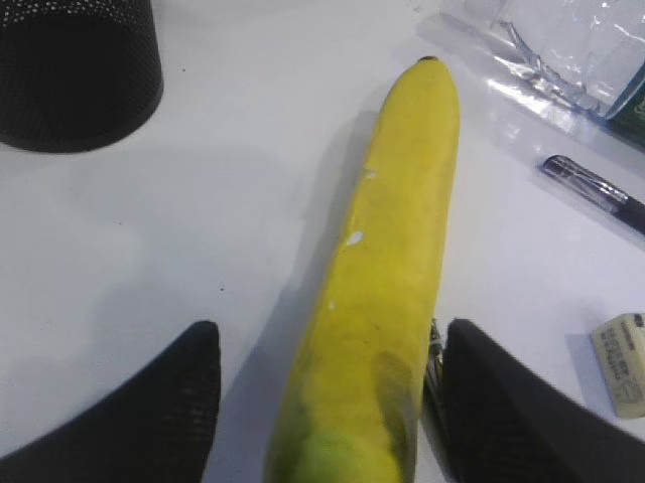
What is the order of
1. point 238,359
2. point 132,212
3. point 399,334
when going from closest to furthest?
point 399,334, point 238,359, point 132,212

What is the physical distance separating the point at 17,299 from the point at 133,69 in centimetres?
9.4

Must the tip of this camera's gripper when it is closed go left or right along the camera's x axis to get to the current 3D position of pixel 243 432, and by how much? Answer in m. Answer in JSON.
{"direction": "left", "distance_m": 0.027}

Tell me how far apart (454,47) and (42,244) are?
0.226 metres

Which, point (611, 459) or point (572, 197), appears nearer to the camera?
point (611, 459)

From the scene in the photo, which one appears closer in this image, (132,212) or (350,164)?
(132,212)

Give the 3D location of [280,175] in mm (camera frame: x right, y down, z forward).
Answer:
(-18, -21, 212)

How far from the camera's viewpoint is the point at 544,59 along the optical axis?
9.97 inches

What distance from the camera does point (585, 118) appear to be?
0.263 m

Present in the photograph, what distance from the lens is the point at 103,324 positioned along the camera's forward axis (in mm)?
167

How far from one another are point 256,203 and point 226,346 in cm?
6.0

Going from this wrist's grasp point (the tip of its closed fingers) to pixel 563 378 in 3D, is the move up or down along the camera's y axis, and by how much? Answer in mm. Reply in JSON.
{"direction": "down", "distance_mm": 25}

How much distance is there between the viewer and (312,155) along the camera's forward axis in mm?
221

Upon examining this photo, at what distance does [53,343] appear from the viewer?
16.1 cm

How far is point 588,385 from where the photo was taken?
0.183 metres

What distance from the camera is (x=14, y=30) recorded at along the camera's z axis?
15.4 centimetres

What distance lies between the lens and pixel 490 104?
25.8 centimetres

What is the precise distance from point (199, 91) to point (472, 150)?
13.2cm

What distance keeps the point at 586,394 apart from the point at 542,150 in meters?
0.119

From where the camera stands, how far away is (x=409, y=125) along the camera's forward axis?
0.186 m

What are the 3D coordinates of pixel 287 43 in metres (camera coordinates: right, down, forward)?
(-0.018, -0.094, 0.258)

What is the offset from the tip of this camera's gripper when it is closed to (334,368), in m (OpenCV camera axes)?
(0.001, 0.004, 0.003)

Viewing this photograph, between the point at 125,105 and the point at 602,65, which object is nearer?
the point at 125,105

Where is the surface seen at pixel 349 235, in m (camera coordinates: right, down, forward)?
(0.009, 0.004, 0.168)

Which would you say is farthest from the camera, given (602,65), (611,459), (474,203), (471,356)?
(602,65)

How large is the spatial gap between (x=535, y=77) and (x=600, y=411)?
170 millimetres

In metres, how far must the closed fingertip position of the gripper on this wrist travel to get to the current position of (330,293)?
0.033
